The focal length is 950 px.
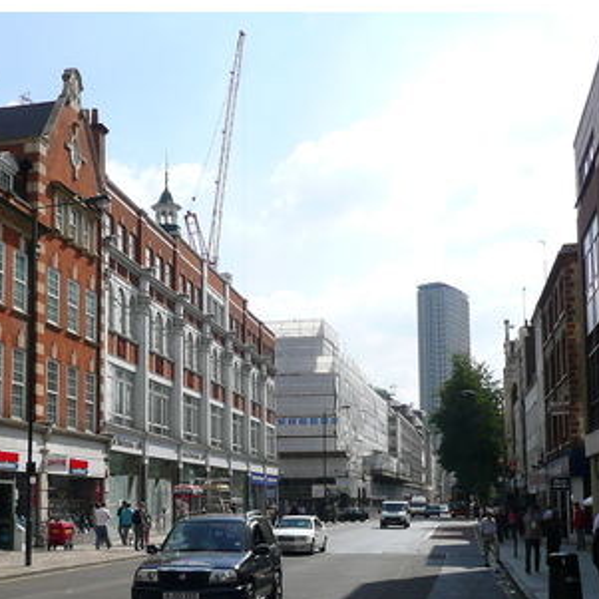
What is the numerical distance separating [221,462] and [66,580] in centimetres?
3950

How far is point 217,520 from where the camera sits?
15053 millimetres

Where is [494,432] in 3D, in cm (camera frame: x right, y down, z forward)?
(1540, 1058, 7544)

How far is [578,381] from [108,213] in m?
22.4

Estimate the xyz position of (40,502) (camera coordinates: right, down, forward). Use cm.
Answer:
(-988, 772, 3526)

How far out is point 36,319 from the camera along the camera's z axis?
118ft

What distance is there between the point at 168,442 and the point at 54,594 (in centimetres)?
3309

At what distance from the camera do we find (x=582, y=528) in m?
33.5

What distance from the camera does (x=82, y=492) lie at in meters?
40.2

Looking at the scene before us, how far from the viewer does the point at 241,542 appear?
1442cm

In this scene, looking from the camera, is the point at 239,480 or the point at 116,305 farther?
the point at 239,480

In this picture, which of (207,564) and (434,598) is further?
(434,598)

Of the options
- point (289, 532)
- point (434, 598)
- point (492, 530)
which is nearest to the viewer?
point (434, 598)

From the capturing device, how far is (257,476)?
2826 inches

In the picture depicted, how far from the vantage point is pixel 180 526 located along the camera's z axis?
15137mm

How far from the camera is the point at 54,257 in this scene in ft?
126

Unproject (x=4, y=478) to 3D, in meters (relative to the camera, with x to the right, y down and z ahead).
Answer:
(-10.60, 6.41, 33.23)

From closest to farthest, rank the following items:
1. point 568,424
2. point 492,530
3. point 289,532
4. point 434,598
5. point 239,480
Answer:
point 434,598
point 492,530
point 289,532
point 568,424
point 239,480

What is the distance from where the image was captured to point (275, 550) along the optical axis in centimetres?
1617

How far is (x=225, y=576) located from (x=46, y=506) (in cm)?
2492

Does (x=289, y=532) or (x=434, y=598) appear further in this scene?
(x=289, y=532)

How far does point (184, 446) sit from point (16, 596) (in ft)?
118

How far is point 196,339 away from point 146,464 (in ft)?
41.6
